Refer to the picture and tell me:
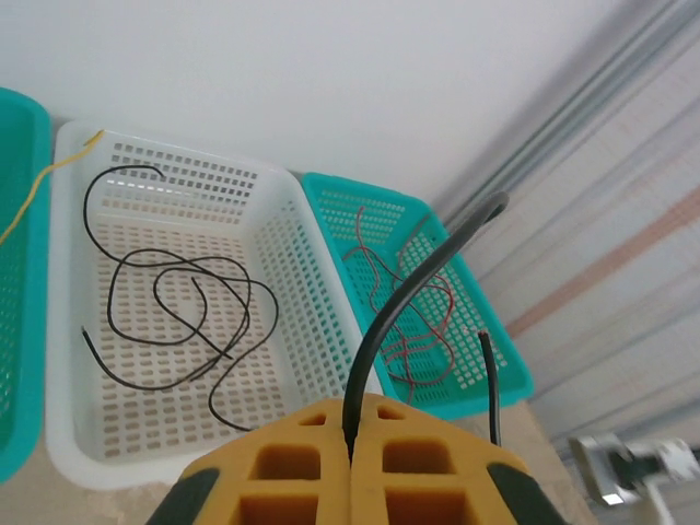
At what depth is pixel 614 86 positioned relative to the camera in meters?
0.693

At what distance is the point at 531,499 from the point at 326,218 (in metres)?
0.598

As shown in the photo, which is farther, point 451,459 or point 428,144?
point 428,144

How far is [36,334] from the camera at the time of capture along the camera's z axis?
0.893ft

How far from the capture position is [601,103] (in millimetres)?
712

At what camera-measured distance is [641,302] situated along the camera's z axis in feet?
2.142

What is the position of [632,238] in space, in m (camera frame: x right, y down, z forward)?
(0.454, -0.033, 0.667)

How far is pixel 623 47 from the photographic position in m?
0.678

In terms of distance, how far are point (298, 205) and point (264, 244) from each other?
0.232 ft

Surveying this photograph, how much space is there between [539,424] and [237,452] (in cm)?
74.1

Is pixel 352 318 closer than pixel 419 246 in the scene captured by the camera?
Yes

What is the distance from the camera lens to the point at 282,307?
0.506 meters

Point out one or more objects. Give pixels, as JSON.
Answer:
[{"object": "yellow cable", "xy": [49, 168]}, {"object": "black cable", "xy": [422, 268]}]

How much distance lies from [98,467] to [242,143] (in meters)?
0.493

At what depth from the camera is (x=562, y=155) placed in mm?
755

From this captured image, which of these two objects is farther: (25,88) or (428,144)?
(428,144)

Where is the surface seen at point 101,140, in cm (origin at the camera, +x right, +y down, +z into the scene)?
(-24.8, -12.1, 42.9)

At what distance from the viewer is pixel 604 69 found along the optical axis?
2.291ft
